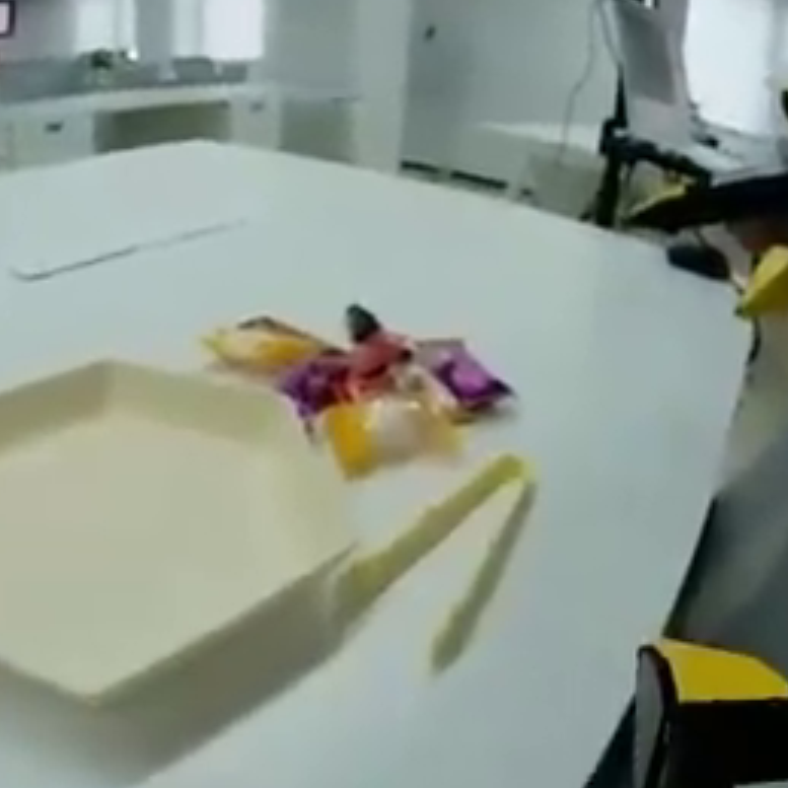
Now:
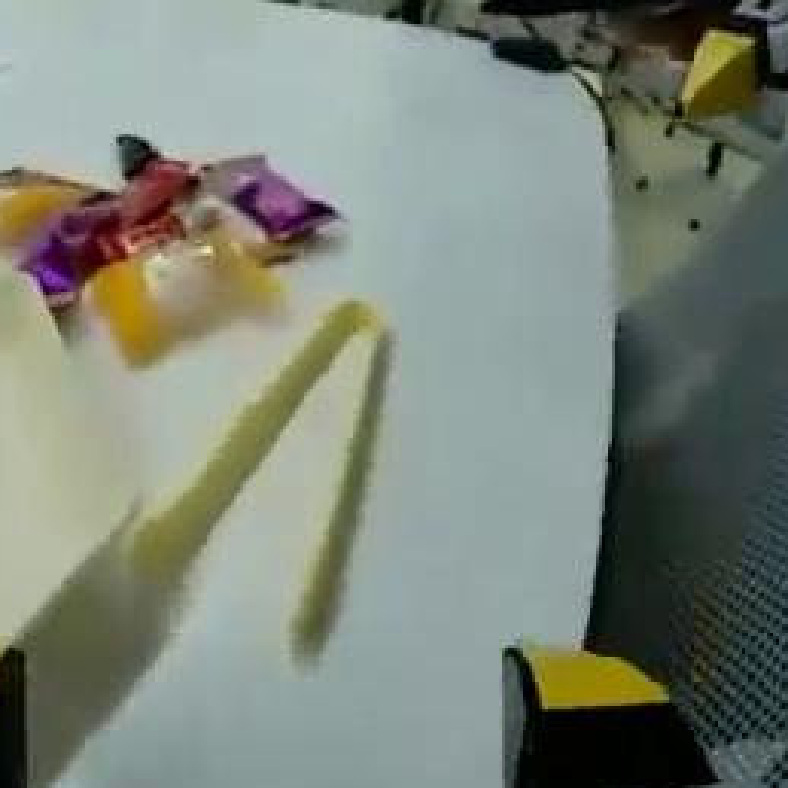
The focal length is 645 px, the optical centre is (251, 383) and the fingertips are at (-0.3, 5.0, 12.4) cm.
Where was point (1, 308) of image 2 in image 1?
[261, 415]
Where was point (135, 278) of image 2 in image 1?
[357, 416]
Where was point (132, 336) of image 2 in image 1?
[350, 456]
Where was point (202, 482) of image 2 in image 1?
[392, 549]
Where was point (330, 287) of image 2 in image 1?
[497, 445]
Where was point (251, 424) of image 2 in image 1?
[428, 522]
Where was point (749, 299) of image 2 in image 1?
out of view
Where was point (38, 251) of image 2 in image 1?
[288, 383]
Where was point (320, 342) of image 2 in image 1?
[483, 481]
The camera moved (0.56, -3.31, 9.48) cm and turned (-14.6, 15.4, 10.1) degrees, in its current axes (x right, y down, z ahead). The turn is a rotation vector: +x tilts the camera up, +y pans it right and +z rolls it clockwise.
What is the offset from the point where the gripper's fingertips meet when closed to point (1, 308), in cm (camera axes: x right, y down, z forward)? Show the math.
In image 1: (261, 415)
Lens distortion: too large to triangulate
Depth ≈ 23.0 cm
Right of the camera ≈ -9.5 cm
Down from the camera ≈ -2.8 cm
From the fingertips = (right, down, depth) - fingertips = (-9.5, -2.8, 23.0) - (-0.3, 5.0, 12.4) = (-9.2, -7.8, 10.6) cm
Between the fingers? no
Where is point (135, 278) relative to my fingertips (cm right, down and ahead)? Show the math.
In image 1: (357, 416)
Lens distortion: too large to triangulate
Depth ≈ 25.6 cm
Right of the camera ≈ -4.7 cm
Down from the camera ≈ -4.3 cm
From the fingertips = (right, down, depth) - fingertips = (-4.7, -4.3, 25.6) - (-0.3, 5.0, 12.4) = (-4.4, -9.3, 13.2) cm
Between the fingers? no
